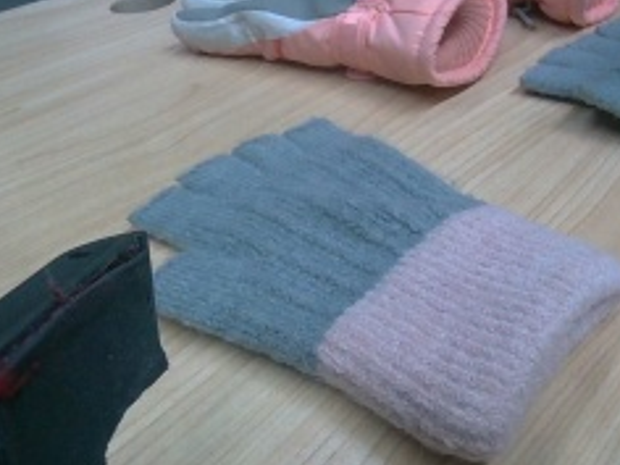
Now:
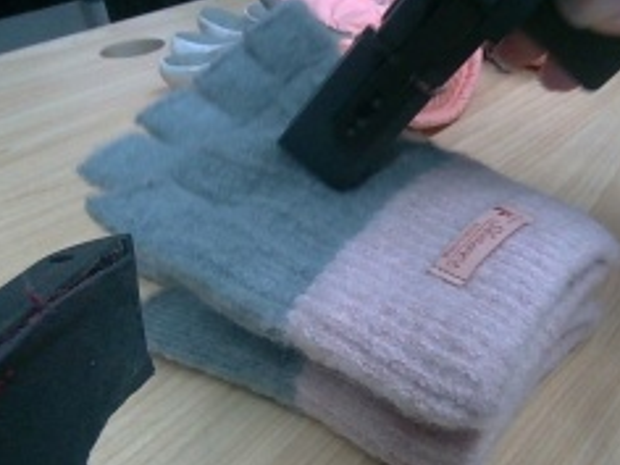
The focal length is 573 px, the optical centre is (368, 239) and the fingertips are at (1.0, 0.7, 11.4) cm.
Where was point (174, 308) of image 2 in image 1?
[192, 274]
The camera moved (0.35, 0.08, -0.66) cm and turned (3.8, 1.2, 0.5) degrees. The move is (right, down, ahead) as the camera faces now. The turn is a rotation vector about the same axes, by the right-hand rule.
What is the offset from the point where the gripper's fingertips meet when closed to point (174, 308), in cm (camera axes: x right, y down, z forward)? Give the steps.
Same point in image 1: (192, 274)
Lens distortion: small
Without the rotation = (192, 274) rotated by (-3.8, -1.2, -0.5) degrees = (178, 314)
Shift in y = 314 - 308 = 6 px, too small to triangulate
Depth ≈ 17.7 cm
Right of the camera = (x - centre x) × depth / focal length = (174 - 368) × 17.7 / 573 = -6.0 cm
Down from the camera = (y - centre y) × depth / focal length = (308 - 239) × 17.7 / 573 = 2.1 cm
Offset = (right, down, depth) - fingertips = (-6.0, 2.1, 17.7) - (1.0, 0.7, 11.4) = (-7.0, 1.4, 6.3) cm
Between the fingers? no
